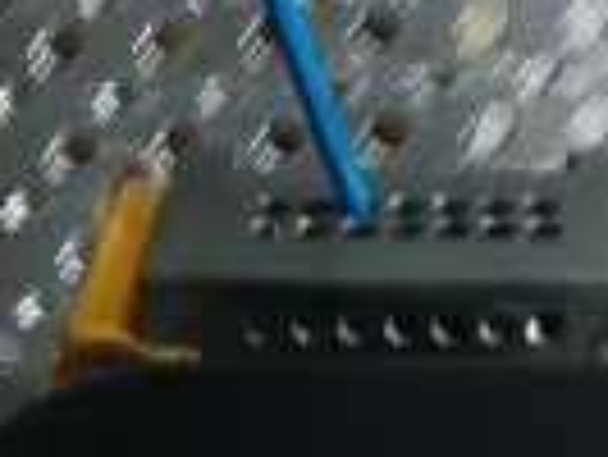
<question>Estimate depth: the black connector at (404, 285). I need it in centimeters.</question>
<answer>About 11.1 cm.</answer>
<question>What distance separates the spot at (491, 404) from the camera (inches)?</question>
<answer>About 3.3 in.</answer>
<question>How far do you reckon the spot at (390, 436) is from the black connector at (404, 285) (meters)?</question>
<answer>About 0.031 m.</answer>
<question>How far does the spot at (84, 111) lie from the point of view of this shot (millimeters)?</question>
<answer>About 262 mm.</answer>
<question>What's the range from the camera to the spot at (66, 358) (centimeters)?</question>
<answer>About 11.5 cm.</answer>
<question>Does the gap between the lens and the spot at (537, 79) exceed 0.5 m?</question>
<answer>No.</answer>
